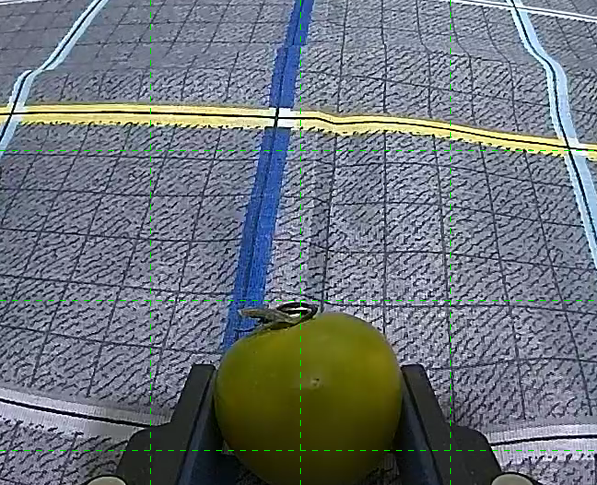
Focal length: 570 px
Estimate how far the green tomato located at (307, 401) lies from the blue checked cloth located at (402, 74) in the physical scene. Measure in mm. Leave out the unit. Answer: 148
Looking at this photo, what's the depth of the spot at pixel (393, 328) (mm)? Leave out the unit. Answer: 138
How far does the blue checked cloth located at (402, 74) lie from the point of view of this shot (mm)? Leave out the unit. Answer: 206
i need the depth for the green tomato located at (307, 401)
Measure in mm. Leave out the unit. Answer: 97
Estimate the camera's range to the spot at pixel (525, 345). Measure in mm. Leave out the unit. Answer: 134
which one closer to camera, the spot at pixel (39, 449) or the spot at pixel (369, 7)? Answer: spot at pixel (39, 449)
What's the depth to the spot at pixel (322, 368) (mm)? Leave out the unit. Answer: 98
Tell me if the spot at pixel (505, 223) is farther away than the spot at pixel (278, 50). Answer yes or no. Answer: No
